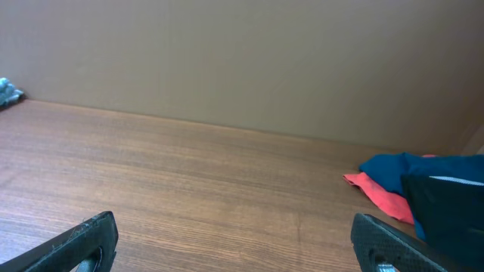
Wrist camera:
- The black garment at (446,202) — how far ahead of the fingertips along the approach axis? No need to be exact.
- The black garment at (446,202) is 21 centimetres ahead.
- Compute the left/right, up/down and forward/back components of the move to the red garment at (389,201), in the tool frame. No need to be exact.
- Using the gripper's own axes, the move from the fingertips to the red garment at (389,201) is 25 centimetres to the right, 20 centimetres down and 26 centimetres forward.
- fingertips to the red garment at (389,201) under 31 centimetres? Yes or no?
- no
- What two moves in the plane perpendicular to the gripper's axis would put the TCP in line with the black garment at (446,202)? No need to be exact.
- Shift 30 centimetres to the right and 16 centimetres down.
